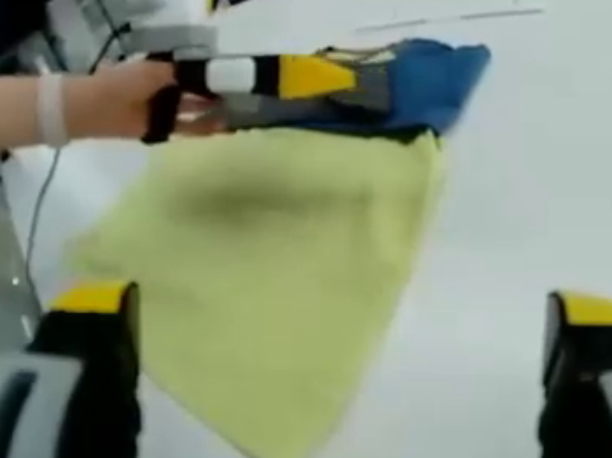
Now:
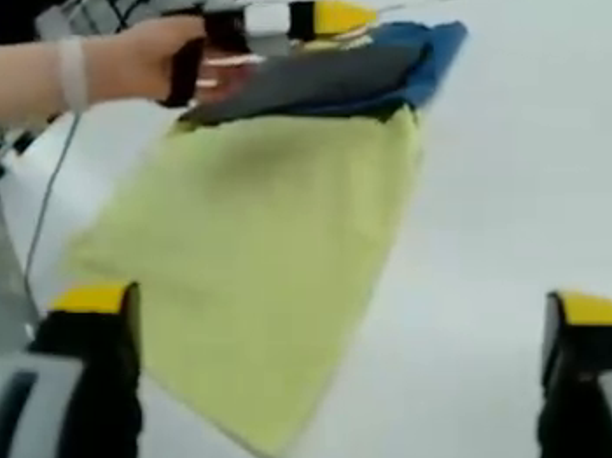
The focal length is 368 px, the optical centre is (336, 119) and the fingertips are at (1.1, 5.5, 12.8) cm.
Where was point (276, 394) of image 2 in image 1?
[290, 411]
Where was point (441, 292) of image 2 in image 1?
[460, 317]
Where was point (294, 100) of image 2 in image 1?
[306, 119]
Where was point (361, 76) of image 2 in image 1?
[381, 94]
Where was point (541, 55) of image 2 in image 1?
[563, 84]
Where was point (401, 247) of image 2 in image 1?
[420, 272]
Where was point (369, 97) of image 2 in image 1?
[387, 119]
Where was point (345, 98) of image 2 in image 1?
[361, 120]
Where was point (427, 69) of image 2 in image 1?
[450, 92]
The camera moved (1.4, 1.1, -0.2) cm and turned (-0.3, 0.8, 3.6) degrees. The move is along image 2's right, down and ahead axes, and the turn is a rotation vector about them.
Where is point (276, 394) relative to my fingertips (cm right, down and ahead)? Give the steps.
In image 1: (290, 411)
Lens distortion: too large to triangulate
Depth by eye ≈ 14.2 cm
Right of the camera ≈ -2.9 cm
Down from the camera ≈ 13.5 cm
Offset = (right, down, depth) - fingertips = (-2.9, 13.5, 14.2) - (1.1, 5.5, 12.8) = (-4.0, 8.0, 1.4) cm
Would closing now pinch that exact spot? no
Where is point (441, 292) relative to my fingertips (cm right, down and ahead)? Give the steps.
In image 1: (460, 317)
Lens distortion: too large to triangulate
Depth by eye ≈ 16.1 cm
Right of the camera ≈ 5.1 cm
Down from the camera ≈ 8.5 cm
Offset = (right, down, depth) - fingertips = (5.1, 8.5, 16.1) - (1.1, 5.5, 12.8) = (4.0, 3.0, 3.3) cm
Would closing now pinch that exact spot? no
